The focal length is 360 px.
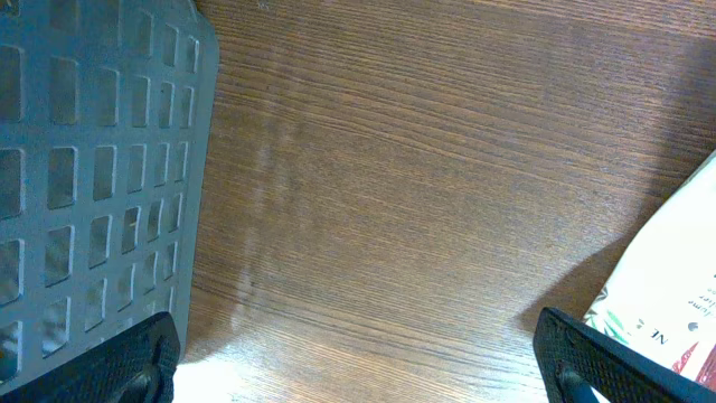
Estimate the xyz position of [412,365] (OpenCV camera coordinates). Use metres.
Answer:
(0.044, 0.134, 0.297)

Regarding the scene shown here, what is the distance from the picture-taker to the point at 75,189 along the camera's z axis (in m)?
0.171

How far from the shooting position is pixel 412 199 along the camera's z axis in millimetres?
278

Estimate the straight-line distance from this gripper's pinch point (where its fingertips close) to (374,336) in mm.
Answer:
219

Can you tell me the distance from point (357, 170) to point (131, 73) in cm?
15.7

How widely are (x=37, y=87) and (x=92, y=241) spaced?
0.266 feet

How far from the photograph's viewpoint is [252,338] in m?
0.323

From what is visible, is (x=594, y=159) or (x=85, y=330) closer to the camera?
(x=85, y=330)

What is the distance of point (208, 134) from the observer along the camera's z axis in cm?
30.0

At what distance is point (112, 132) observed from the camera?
188 millimetres

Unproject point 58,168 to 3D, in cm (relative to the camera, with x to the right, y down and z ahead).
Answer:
(-13.3, -1.5, 16.0)

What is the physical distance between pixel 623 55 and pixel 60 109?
31.9 centimetres

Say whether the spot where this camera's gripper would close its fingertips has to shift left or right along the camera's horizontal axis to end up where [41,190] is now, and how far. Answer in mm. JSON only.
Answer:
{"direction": "left", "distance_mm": 135}

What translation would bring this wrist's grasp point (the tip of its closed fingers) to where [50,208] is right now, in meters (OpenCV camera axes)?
(-0.136, -0.031, 0.064)

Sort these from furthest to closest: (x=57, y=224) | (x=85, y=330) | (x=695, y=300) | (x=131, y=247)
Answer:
(x=695, y=300)
(x=131, y=247)
(x=85, y=330)
(x=57, y=224)

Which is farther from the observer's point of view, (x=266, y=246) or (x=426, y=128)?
(x=266, y=246)

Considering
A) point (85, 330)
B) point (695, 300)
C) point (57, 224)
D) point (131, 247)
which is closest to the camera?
point (57, 224)

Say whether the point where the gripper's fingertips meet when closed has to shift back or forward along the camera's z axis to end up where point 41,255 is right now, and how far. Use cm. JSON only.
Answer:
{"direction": "forward", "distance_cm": 6.4}

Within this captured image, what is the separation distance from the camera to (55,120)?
15.4 cm

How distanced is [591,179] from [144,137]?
0.294 meters

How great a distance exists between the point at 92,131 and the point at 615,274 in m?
0.333

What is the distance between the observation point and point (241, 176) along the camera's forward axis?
303mm

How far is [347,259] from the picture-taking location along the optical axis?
295mm

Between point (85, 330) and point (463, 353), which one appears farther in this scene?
point (463, 353)

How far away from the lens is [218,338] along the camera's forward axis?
1.084 ft

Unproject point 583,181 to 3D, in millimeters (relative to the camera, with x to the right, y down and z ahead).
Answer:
(157, -14, 252)

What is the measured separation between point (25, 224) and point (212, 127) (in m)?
0.170
